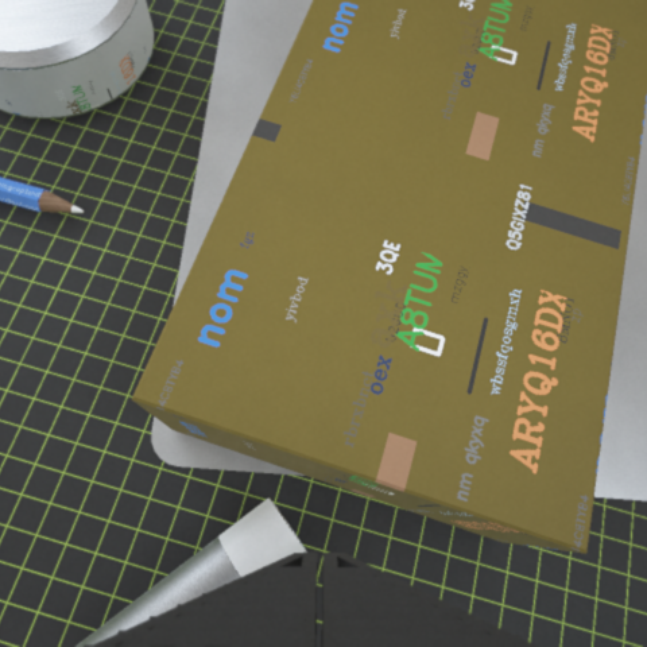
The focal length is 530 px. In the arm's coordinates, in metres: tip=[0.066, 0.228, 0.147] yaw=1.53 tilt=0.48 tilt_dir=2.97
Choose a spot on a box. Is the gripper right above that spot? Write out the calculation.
Box: at (425, 260)
Where the gripper would land: (305, 555)
Gap right in the picture: about 0.032 m
Gap up in the picture: about 0.082 m
Picture right, in the arm's axes = (cos(yaw), sin(yaw)) = (cos(1.53), sin(1.53)) = (0.041, 0.999)
Picture up, in the arm's axes = (-sin(yaw), cos(yaw)) = (-0.999, 0.041)
Move = gap right * picture right + gap up * picture up = 0.032 * (0.041, 0.999) + 0.082 * (-0.999, 0.041) = (-0.081, 0.035) m
Goal = tip + move = (0.066, 0.228) + (-0.081, 0.035) = (-0.015, 0.263) m
Distance to move = sqrt((-0.081)^2 + 0.035^2) = 0.088 m
Lined up (within 0.02 m)? 0.088 >= 0.02, so no
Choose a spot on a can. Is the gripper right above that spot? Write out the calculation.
Can: at (42, 50)
Where the gripper would land: (305, 555)
Gap right in the picture: about -0.101 m
Gap up in the picture: about 0.174 m
Picture right, in the arm's axes = (cos(yaw), sin(yaw)) = (cos(1.53), sin(1.53)) = (0.041, 0.999)
Picture up, in the arm's axes = (-sin(yaw), cos(yaw)) = (-0.999, 0.041)
Move = gap right * picture right + gap up * picture up = -0.101 * (0.041, 0.999) + 0.174 * (-0.999, 0.041) = (-0.178, -0.094) m
Goal = tip + move = (0.066, 0.228) + (-0.178, -0.094) = (-0.112, 0.134) m
Distance to move = sqrt((-0.178)^2 + (-0.094)^2) = 0.201 m
Lined up (within 0.02 m)? 0.201 >= 0.02, so no
